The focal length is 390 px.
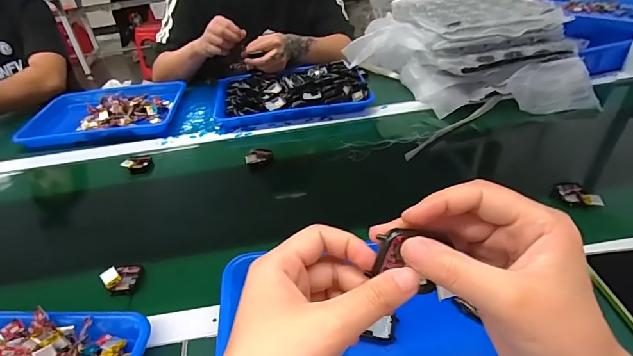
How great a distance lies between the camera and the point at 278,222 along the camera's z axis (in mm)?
1110

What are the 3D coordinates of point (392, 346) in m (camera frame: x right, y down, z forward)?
(0.072, 0.162, 0.368)

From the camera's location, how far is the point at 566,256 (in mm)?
195

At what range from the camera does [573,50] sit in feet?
2.488

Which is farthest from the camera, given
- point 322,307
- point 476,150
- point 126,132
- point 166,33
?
point 476,150

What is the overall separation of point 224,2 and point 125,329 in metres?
0.877

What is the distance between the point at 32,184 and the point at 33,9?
1.799ft

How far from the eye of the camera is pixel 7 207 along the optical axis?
119.9 centimetres

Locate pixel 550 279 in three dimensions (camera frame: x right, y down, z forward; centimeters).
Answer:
(10.9, 4.8, 18.5)

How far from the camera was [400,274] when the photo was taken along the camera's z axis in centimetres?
20.1

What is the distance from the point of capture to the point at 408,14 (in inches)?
35.84

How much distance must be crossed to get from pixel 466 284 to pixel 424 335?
21.4 cm

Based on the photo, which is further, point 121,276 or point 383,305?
point 121,276

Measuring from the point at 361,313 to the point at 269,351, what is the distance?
1.84 inches

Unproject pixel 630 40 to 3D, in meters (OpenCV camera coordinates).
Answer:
(0.582, -0.252, 0.781)

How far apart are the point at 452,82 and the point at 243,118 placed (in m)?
0.399

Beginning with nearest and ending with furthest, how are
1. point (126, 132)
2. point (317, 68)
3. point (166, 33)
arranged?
1. point (126, 132)
2. point (317, 68)
3. point (166, 33)

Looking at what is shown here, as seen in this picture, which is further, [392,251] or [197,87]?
[197,87]

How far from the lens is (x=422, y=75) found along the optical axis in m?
0.795

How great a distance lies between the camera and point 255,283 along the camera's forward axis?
194 mm

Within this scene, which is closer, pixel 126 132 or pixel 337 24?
pixel 126 132

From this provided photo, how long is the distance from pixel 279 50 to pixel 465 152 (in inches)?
46.69

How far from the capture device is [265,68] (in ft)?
2.783
